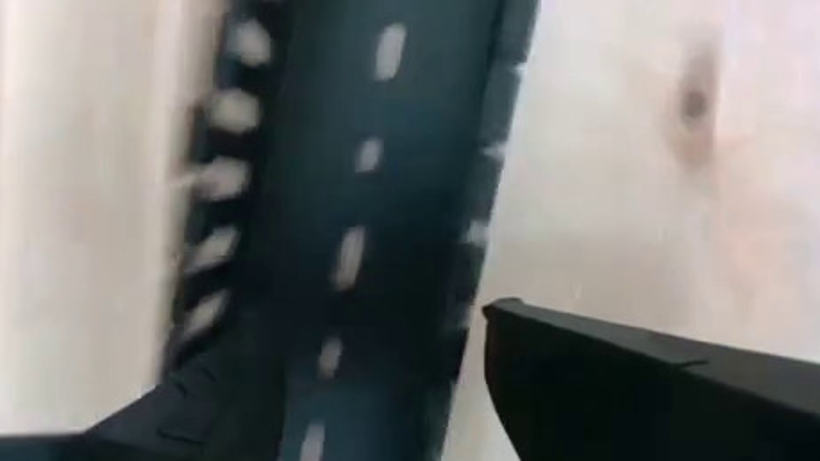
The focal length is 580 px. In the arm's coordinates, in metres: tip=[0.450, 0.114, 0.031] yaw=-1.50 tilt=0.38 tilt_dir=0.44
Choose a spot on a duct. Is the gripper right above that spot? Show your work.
Duct: at (363, 167)
Spot straight below the gripper: (390, 301)
Offset right in the image ≈ -0.007 m
Offset up in the image ≈ 0.032 m
Image right, in the arm's axes = (cos(yaw), sin(yaw)) = (cos(-1.50), sin(-1.50)) = (0.071, -0.997)
Image up, in the arm's axes = (-sin(yaw), cos(yaw)) = (0.997, 0.071)
Move = offset right × image right + offset up × image up = -0.007 × (0.071, -0.997) + 0.032 × (0.997, 0.071) = (0.031, 0.009) m
Target = tip + move = (0.450, 0.114) + (0.031, 0.009) = (0.481, 0.123) m
Length of the move = √(0.031² + 0.009²) = 0.032 m
Lined up (within 0.02 m)? 0.032 ≥ 0.02, so no
